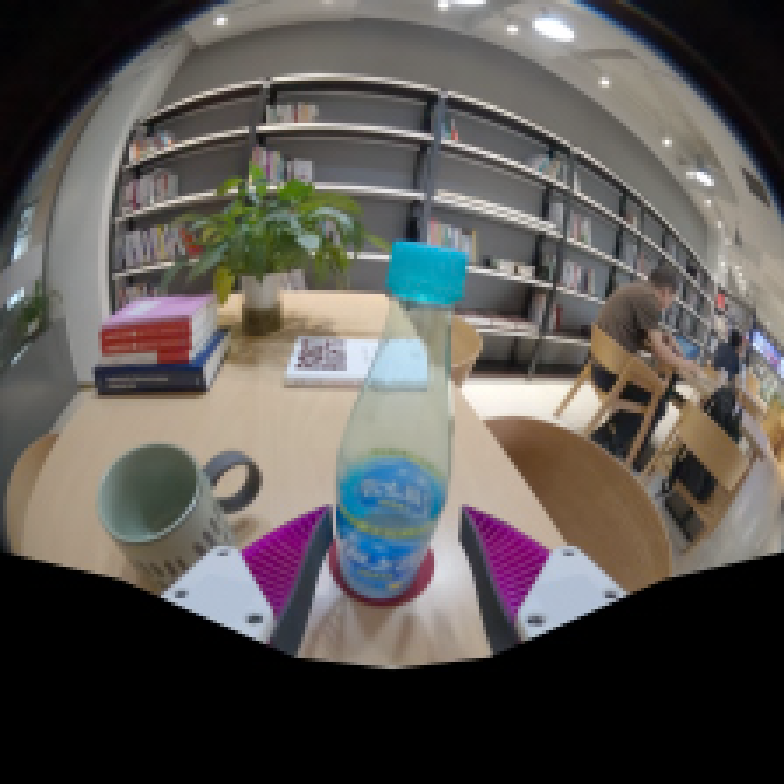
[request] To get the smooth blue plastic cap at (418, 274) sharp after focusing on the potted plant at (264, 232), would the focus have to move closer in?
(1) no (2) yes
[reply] (2)
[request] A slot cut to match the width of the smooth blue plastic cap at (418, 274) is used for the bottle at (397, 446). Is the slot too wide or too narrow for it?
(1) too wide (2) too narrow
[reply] (2)
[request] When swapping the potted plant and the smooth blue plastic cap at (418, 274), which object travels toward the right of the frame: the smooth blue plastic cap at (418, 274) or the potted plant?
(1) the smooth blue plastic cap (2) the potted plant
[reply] (2)
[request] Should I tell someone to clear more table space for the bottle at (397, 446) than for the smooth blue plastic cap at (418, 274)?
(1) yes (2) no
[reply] (1)
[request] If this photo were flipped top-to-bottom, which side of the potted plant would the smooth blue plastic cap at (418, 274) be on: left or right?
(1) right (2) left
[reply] (1)
